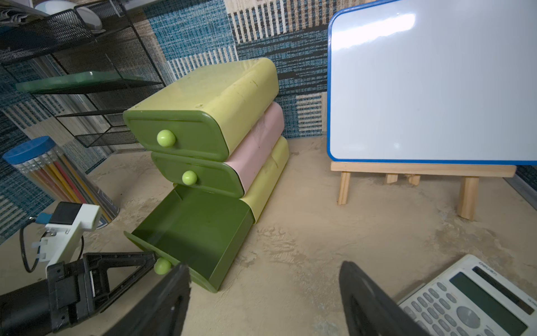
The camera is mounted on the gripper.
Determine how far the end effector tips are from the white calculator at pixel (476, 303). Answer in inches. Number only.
11.3
